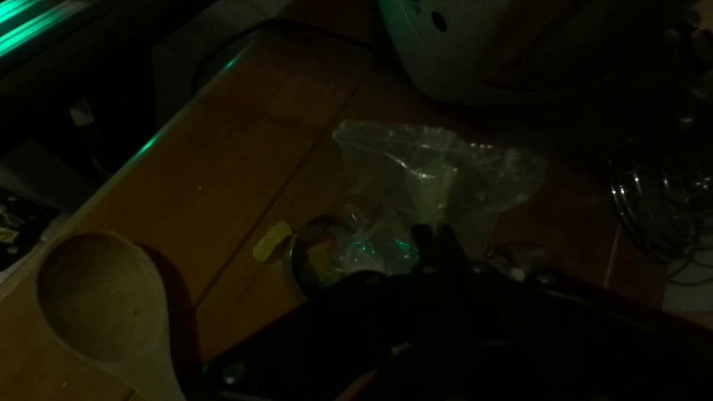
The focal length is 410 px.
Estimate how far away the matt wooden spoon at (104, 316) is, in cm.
21.2
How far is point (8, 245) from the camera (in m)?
0.854
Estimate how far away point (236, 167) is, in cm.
27.8
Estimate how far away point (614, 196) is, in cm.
43.9
